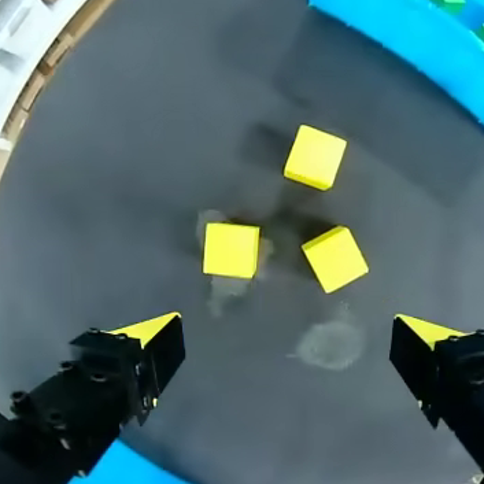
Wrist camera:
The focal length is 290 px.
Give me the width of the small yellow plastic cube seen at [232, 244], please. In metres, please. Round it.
0.03 m
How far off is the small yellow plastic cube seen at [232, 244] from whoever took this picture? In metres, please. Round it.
0.17 m
